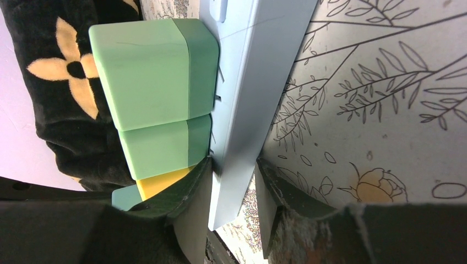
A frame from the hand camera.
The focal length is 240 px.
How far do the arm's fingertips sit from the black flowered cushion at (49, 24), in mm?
Roughly 373 millimetres

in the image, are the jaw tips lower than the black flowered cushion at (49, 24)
Yes

